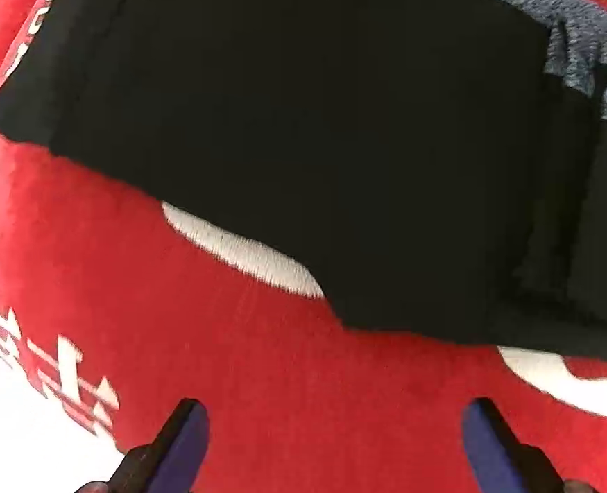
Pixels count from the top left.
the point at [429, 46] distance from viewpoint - 185 mm
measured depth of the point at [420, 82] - 186 mm
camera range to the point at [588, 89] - 160 mm
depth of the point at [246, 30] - 202 mm
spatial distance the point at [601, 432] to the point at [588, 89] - 185 mm
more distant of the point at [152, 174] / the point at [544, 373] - The point at [152, 174]
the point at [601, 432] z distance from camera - 181 mm
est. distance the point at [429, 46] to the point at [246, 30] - 92 mm
